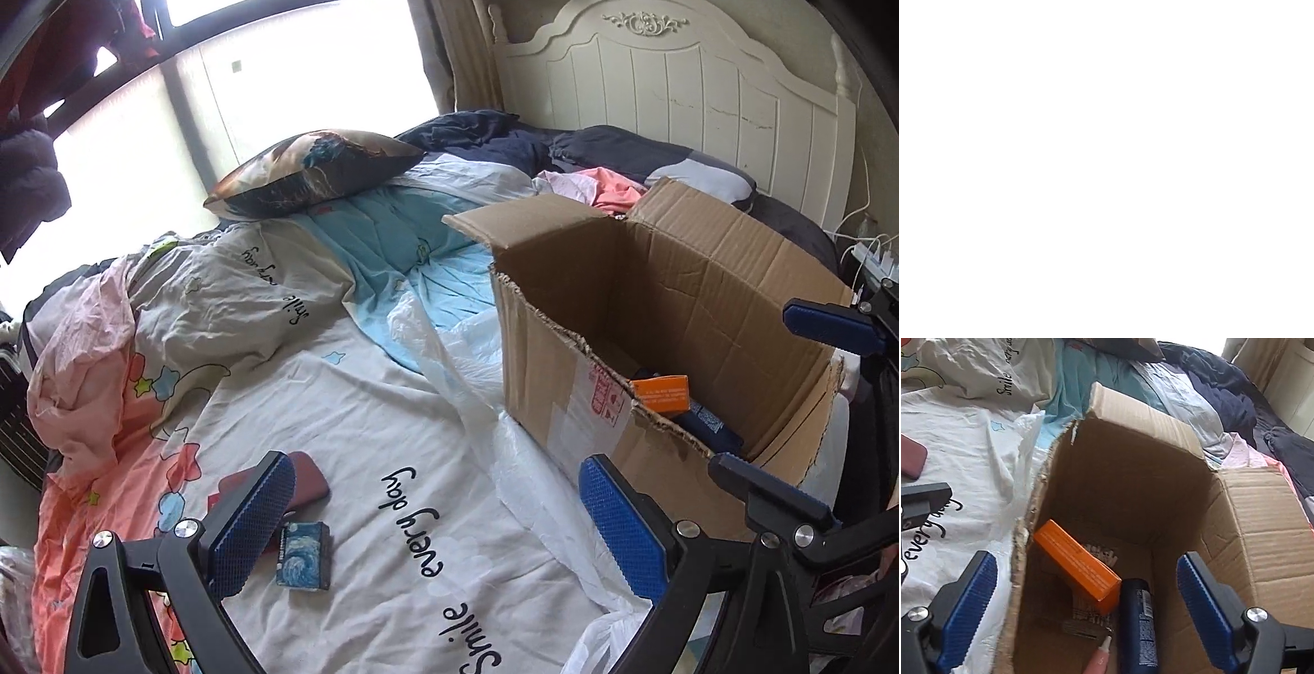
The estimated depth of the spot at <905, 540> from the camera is 27.7 centimeters.
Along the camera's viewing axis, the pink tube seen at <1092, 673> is 24.2 centimeters out.
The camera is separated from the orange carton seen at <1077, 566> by 21.3 centimeters.
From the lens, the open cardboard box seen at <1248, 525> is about 23.8 centimeters away.
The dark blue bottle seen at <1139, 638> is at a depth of 26.6 centimeters.
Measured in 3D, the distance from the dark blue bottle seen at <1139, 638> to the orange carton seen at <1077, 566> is 11.6 centimeters.
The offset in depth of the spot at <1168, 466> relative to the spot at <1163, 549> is -5.1 centimeters.
